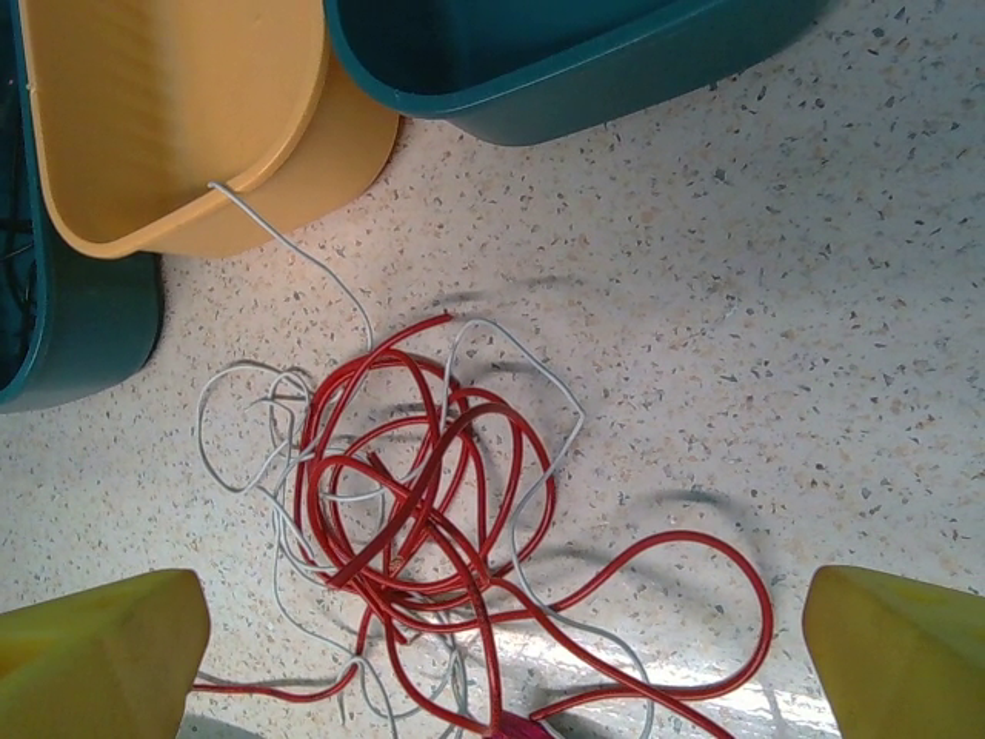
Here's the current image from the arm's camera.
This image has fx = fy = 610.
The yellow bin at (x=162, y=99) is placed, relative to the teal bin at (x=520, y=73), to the left in this shot.
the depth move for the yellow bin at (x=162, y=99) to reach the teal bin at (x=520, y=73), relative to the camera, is closer
